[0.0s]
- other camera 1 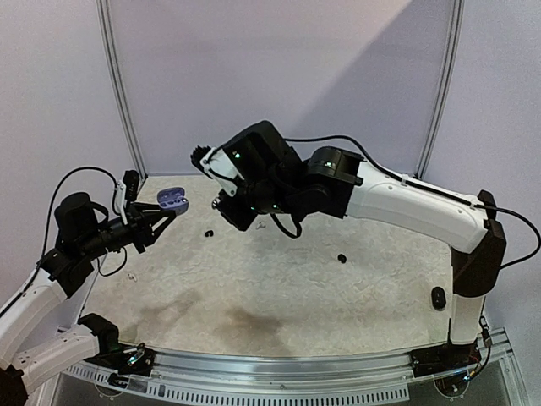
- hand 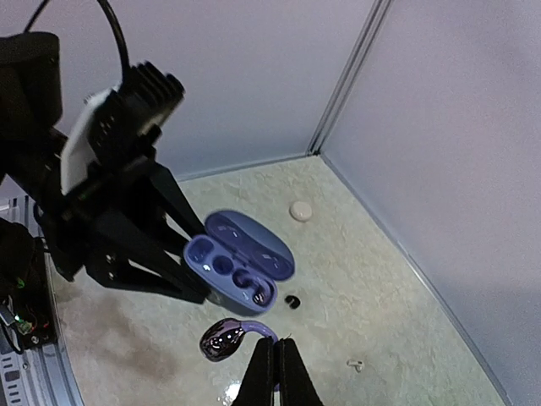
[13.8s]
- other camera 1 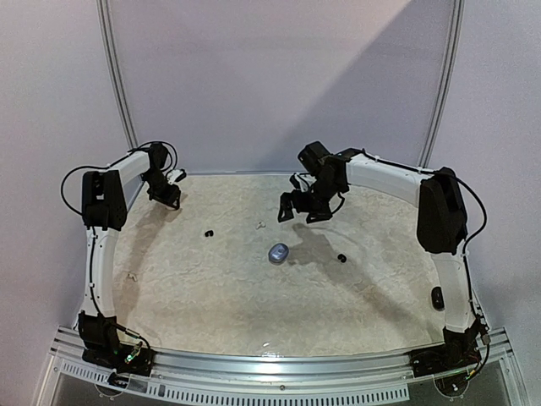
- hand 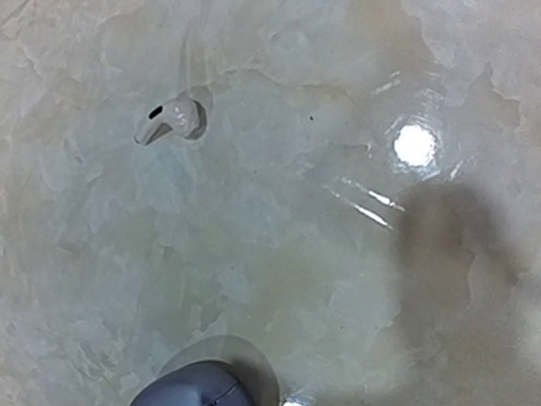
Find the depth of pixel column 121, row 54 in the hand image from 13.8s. about 20.0 cm
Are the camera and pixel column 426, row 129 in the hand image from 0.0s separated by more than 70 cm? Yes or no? no
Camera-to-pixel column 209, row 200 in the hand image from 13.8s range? about 18.5 cm
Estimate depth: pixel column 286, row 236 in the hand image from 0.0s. about 58.5 cm
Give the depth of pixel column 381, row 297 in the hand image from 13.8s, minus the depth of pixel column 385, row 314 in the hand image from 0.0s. -35.7 cm
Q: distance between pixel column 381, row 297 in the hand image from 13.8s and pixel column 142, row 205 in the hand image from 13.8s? about 11.0 cm
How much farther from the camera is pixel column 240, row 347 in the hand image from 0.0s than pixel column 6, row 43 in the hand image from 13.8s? 17.7 cm
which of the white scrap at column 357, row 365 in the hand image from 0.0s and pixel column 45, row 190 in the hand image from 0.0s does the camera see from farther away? the white scrap at column 357, row 365 in the hand image from 0.0s
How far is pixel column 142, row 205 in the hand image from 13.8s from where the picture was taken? about 19.7 cm
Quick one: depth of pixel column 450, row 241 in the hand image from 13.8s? about 15.3 cm
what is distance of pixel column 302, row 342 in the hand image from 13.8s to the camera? about 17.3 cm
